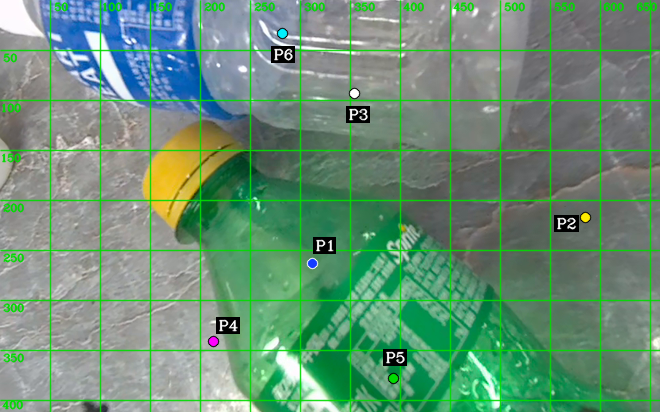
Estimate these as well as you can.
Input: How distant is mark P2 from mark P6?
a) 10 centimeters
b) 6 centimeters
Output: a
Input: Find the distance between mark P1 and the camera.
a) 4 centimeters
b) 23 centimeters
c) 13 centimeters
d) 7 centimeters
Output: c
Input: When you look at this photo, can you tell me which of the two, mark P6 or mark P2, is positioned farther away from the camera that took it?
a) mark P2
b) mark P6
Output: a
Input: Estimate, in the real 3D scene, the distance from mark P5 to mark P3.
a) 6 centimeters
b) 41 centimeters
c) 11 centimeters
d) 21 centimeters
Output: a
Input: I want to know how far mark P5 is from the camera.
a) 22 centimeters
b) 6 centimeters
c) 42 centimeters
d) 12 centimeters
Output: d
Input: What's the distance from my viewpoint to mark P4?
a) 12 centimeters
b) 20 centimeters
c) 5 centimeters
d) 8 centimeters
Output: b
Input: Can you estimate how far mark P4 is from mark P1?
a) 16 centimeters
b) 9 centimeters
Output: b
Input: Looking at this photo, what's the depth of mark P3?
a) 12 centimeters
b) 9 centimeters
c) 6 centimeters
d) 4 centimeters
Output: a
